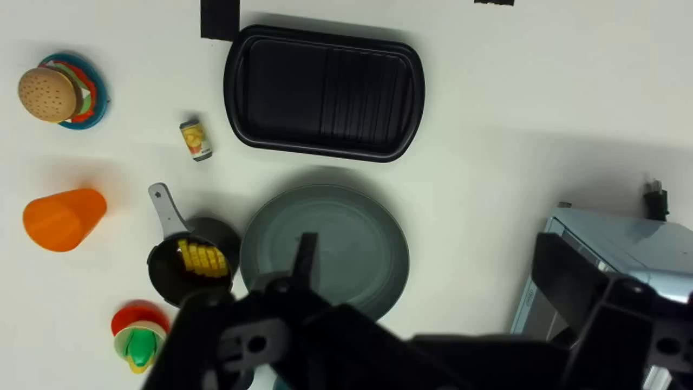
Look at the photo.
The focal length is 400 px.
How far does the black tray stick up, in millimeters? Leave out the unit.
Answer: 24
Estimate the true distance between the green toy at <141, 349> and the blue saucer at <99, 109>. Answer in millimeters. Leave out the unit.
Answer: 367
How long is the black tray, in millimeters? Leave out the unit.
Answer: 257
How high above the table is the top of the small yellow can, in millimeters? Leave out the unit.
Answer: 27
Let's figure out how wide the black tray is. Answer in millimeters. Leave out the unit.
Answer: 151
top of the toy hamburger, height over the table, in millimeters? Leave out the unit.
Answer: 66
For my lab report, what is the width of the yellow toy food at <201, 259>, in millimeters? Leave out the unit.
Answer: 64
